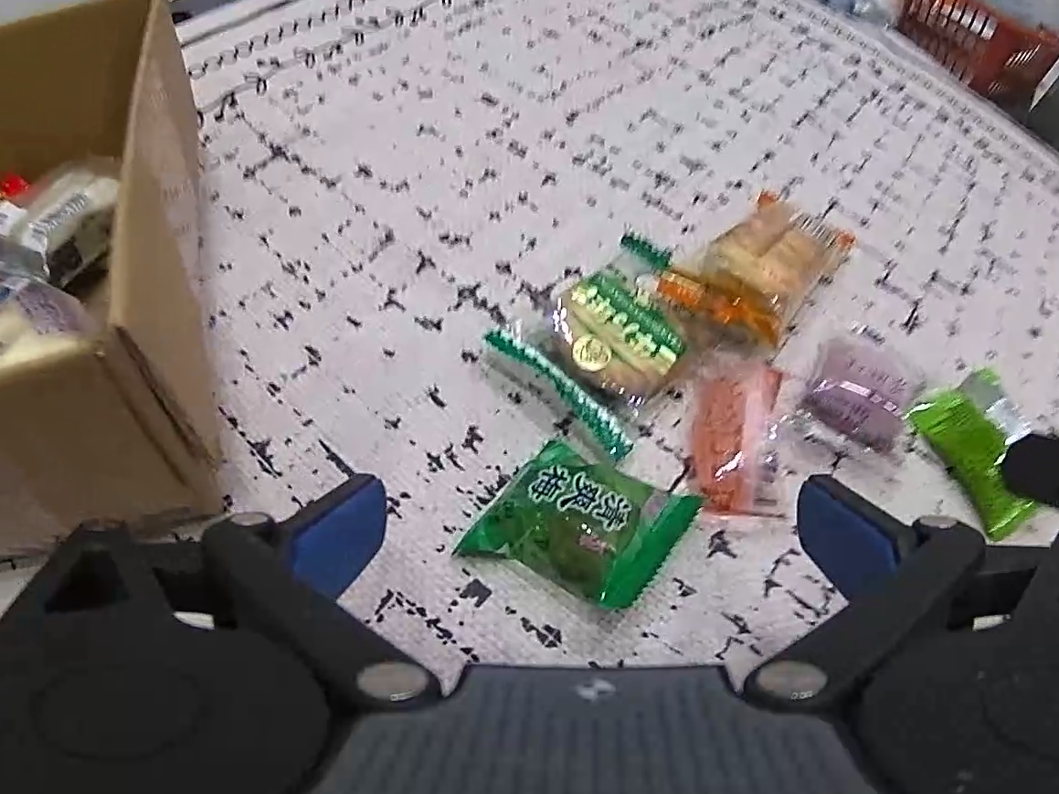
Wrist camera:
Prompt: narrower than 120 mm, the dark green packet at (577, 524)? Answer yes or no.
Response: Yes.

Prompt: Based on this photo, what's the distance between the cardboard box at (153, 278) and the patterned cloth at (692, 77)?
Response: 315 mm.

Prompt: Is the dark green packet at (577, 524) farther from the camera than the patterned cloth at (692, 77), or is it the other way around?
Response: The patterned cloth.

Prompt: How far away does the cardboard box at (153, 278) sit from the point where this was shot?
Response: 149 mm.

